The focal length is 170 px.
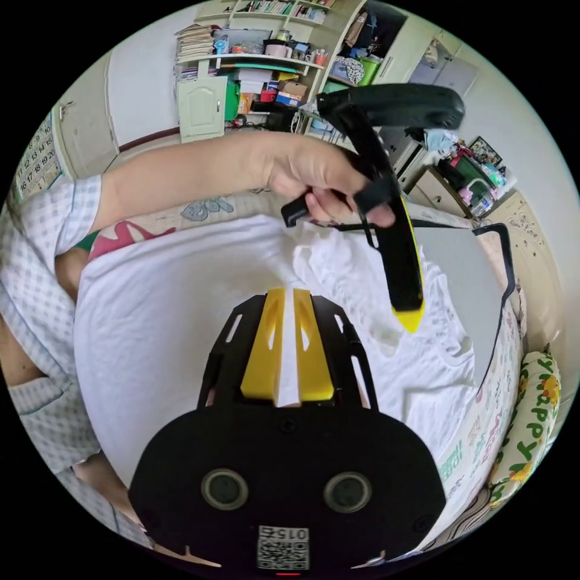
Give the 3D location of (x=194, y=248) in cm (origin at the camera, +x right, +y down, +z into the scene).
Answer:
(-13.0, -6.3, 20.6)

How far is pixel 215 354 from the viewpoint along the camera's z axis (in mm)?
73

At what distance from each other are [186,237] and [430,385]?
1.502ft

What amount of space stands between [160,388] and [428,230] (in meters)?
0.708

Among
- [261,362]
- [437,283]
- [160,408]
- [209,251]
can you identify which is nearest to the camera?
[261,362]

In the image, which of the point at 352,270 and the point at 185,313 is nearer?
the point at 185,313

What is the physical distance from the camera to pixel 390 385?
0.197 m

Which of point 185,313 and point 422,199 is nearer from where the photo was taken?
point 185,313

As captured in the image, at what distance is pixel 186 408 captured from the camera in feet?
0.444

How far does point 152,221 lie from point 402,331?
1.471ft

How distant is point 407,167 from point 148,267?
221.4 centimetres

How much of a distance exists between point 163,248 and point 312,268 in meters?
0.212

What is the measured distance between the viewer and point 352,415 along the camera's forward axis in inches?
1.79

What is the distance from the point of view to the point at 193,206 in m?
0.247

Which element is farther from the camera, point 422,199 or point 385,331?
point 422,199

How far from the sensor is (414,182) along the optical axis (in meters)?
1.239

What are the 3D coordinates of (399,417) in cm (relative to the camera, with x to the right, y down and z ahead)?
(16.4, 18.2, 18.2)

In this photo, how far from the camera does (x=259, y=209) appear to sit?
27.6cm

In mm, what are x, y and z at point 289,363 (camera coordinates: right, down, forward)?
(0, 77, 181)

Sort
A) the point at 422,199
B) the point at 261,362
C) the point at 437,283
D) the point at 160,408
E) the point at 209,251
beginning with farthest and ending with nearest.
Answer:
the point at 422,199
the point at 437,283
the point at 209,251
the point at 160,408
the point at 261,362

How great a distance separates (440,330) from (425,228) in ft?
1.124

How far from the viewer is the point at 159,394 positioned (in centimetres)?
13.2

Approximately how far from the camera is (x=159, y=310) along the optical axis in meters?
0.166
